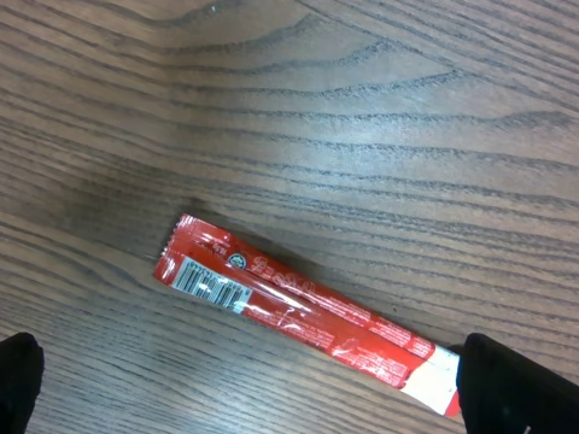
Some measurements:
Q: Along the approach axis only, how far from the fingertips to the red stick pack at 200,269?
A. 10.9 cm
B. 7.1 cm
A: B. 7.1 cm
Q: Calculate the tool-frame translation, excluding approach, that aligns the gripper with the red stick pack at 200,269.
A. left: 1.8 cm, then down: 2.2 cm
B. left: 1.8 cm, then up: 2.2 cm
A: A. left: 1.8 cm, then down: 2.2 cm
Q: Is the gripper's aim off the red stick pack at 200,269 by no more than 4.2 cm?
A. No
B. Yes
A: B. Yes
